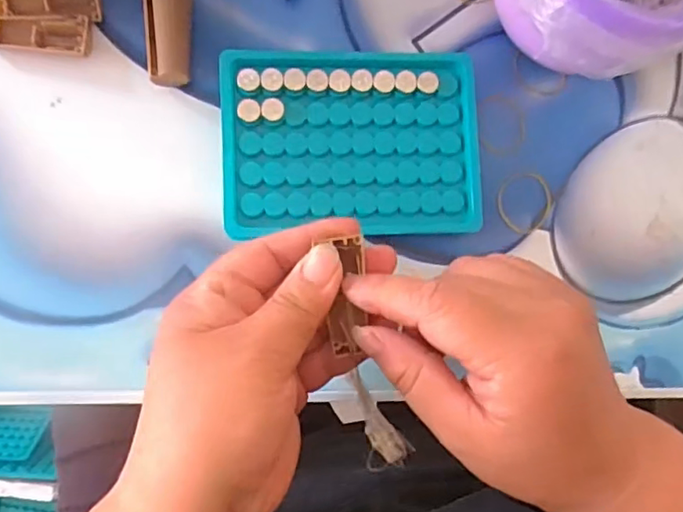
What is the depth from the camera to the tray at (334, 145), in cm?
30.7
